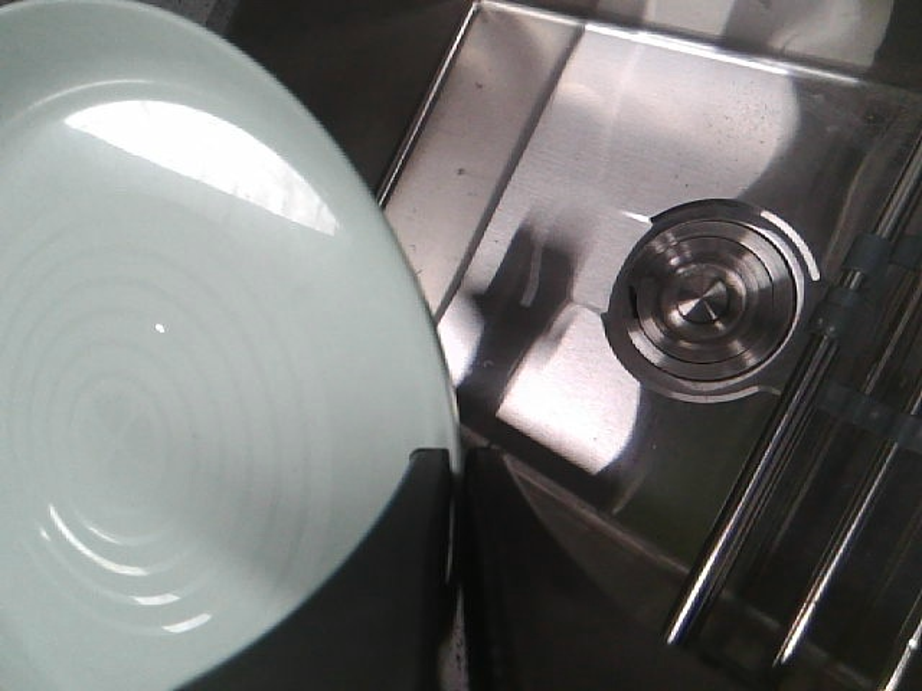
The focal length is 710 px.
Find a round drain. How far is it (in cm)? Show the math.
Location: (706, 303)
Endpoints: (648, 383), (765, 214)
Span in the image = sqrt((765 - 648)**2 + (383 - 214)**2) = 206 px
Real span ~ 13.0 cm
Distance = focal length * real span / span in the image = 710 * 13.0 / 206 = 44.8 cm
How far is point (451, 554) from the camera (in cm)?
10.6
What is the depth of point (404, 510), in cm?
9.3
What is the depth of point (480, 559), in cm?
8.6
